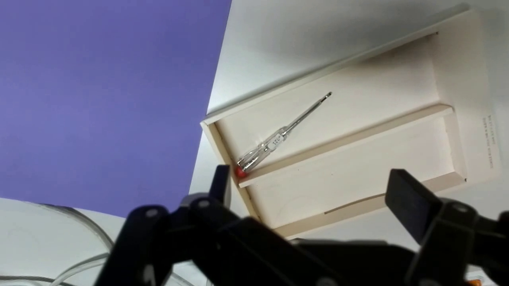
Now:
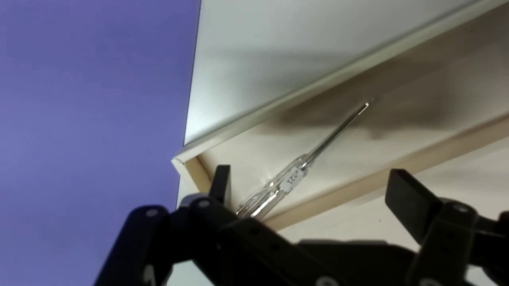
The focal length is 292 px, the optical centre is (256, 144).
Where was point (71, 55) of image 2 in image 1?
[138, 49]
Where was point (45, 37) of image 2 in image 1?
[122, 36]
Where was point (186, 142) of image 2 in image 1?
[208, 112]
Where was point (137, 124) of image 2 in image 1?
[177, 97]
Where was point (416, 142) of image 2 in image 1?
[357, 123]
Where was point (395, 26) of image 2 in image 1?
[347, 48]
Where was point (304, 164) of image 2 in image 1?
[285, 132]
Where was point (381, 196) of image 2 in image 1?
[333, 157]
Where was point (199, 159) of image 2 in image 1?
[215, 125]
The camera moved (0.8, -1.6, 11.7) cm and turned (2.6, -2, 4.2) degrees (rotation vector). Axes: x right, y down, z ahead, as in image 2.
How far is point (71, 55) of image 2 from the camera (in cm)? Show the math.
Match in image 1: (138, 49)
Lens distortion: small
Without the rotation = (138, 49) rotated by (-2.6, 2, -4.2) degrees = (145, 73)
Parallax in x = 145 - 71 = 74 px
Pixels from centre = 145 - 256 = -111 px
Depth = (focal length * move right - pixels from centre * move ahead) / parallax = (292 * 0.8 - (-111) * 11.7) / 74 = (233.6 - (-1298.7)) / 74 = 1532.3 / 74 = 20.7 cm
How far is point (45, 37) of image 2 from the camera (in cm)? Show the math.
Match in image 1: (122, 36)
Lens distortion: small
Without the rotation = (122, 36) rotated by (-2.6, 2, -4.2) degrees = (129, 62)
Parallax in x = 129 - 45 = 84 px
Pixels from centre = 129 - 256 = -127 px
Depth = (focal length * move right - pixels from centre * move ahead) / parallax = (292 * 0.8 - (-127) * 11.7) / 84 = (233.6 - (-1485.9)) / 84 = 1719.5 / 84 = 20.5 cm
